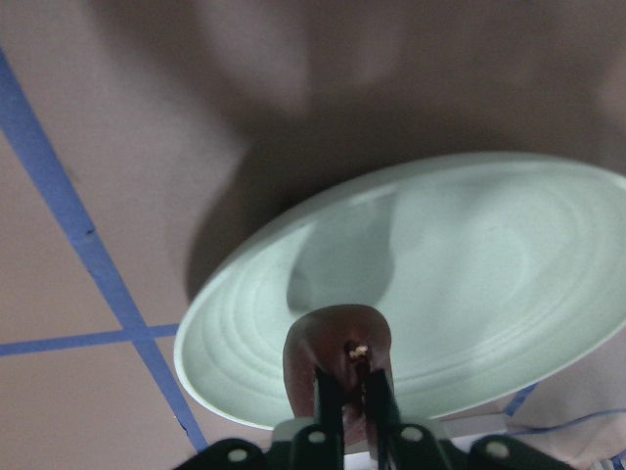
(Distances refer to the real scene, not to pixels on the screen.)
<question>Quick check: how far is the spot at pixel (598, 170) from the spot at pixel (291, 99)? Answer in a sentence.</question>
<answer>The spot at pixel (598, 170) and the spot at pixel (291, 99) are 0.087 m apart.</answer>
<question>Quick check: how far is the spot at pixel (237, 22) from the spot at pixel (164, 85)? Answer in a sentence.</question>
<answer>The spot at pixel (237, 22) and the spot at pixel (164, 85) are 0.025 m apart.</answer>
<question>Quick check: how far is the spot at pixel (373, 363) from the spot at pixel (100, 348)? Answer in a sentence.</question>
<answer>The spot at pixel (373, 363) and the spot at pixel (100, 348) are 0.129 m apart.</answer>
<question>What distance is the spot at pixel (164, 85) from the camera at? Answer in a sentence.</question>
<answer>The spot at pixel (164, 85) is at a depth of 0.115 m.</answer>
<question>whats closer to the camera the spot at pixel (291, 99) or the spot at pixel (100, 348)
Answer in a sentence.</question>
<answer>Out of the spot at pixel (291, 99) and the spot at pixel (100, 348), closest to the camera is the spot at pixel (291, 99).</answer>
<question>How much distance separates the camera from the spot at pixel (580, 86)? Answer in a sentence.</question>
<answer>The spot at pixel (580, 86) is at a depth of 0.134 m.</answer>
